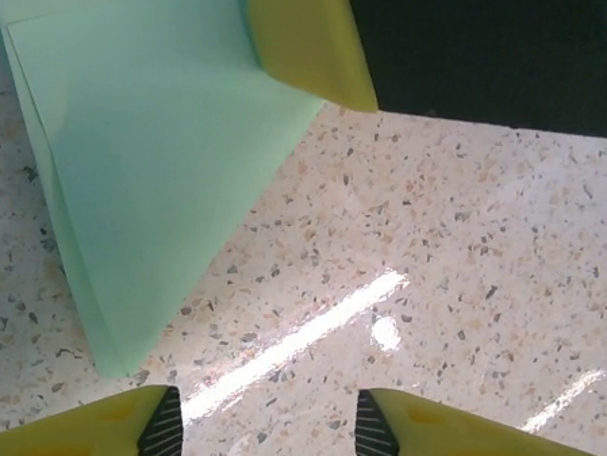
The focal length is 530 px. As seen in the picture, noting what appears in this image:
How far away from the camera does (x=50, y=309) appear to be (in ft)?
0.41

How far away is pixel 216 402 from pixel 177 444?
0.172 feet

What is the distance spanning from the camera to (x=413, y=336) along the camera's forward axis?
0.17 meters

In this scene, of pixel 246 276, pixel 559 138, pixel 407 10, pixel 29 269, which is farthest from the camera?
pixel 559 138

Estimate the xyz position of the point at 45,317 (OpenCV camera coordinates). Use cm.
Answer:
(-6.3, 2.2, 12.5)

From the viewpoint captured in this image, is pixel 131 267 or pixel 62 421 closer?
pixel 62 421

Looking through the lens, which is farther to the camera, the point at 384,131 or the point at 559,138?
the point at 559,138

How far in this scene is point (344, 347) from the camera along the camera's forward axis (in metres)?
0.16

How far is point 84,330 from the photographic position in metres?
0.13

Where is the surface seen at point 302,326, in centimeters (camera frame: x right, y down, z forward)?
(-0.1, 2.8, 15.3)

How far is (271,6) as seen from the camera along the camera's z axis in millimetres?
106

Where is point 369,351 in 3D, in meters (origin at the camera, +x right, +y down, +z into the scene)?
(0.020, 0.037, 0.163)

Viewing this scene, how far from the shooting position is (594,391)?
0.669ft

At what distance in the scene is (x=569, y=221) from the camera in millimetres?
194

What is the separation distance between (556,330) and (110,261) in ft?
0.51

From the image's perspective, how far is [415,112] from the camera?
0.08 m

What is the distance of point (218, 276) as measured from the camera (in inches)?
5.59

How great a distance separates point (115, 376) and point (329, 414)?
0.06 meters

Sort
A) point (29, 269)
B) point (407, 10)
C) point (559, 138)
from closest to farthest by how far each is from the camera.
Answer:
point (407, 10)
point (29, 269)
point (559, 138)

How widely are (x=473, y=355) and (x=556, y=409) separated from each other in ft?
0.15

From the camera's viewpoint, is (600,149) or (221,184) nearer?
(221,184)

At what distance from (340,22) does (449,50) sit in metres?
0.02

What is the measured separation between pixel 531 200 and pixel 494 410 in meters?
0.07
